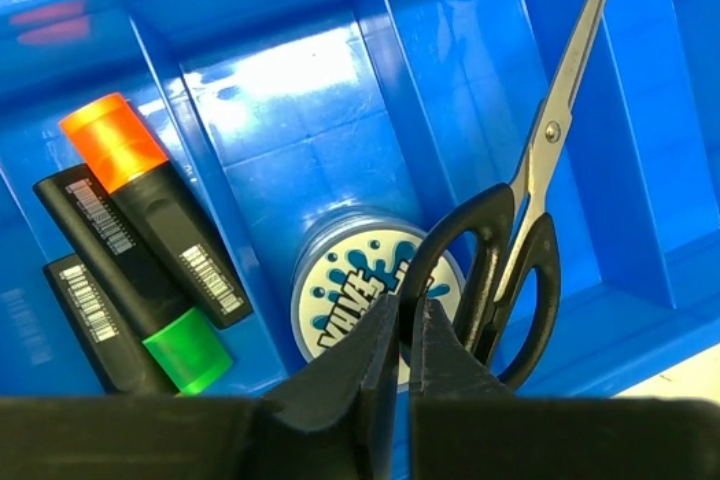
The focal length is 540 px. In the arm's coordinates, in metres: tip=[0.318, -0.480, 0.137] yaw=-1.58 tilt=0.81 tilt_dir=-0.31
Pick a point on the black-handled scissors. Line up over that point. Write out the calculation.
Black-handled scissors: pixel (552, 133)
Where the gripper would land: (409, 308)
Offset right in the image ≈ 0.052 m
Offset up in the image ≈ 0.050 m
Image right, in the arm's axes = (cos(yaw), sin(yaw)) = (cos(-1.58), sin(-1.58)) = (-0.009, -1.000)
Image up, in the arm's axes = (-sin(yaw), cos(yaw)) = (1.000, -0.009)
Move = offset right × image right + offset up × image up = 0.052 × (-0.009, -1.000) + 0.050 × (1.000, -0.009) = (0.050, -0.052) m
Goal = tip + move = (0.318, -0.480) + (0.050, -0.052) = (0.368, -0.532) m
Length of the move = √(0.050² + (-0.052)²) = 0.072 m
Lined up before moving (within 0.02 m)? 0.072 ≥ 0.02, so no
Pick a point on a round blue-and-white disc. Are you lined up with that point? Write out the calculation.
Round blue-and-white disc: pixel (350, 287)
Where the gripper would land: (409, 308)
Offset right in the image ≈ -0.010 m
Offset up in the image ≈ -0.001 m
Image right, in the arm's axes = (cos(yaw), sin(yaw)) = (cos(-1.58), sin(-1.58)) = (-0.009, -1.000)
Image up, in the arm's axes = (-sin(yaw), cos(yaw)) = (1.000, -0.009)
Move = offset right × image right + offset up × image up = -0.010 × (-0.009, -1.000) + (-0.001) × (1.000, -0.009) = (-0.001, 0.010) m
Goal = tip + move = (0.318, -0.480) + (-0.001, 0.010) = (0.317, -0.470) m
Length of the move = √((-0.001)² + 0.010²) = 0.010 m
Lined up (within 0.02 m)? 0.010 < 0.02, so yes
